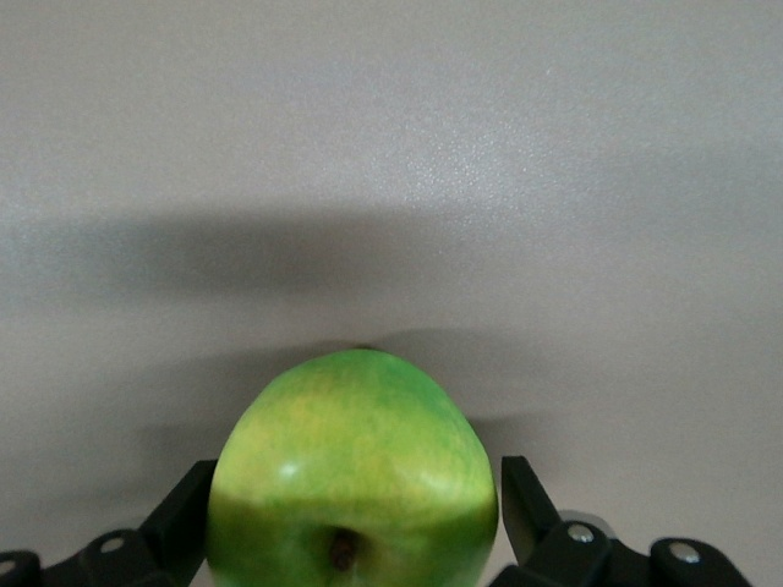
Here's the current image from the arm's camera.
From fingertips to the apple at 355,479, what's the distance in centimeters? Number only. 6
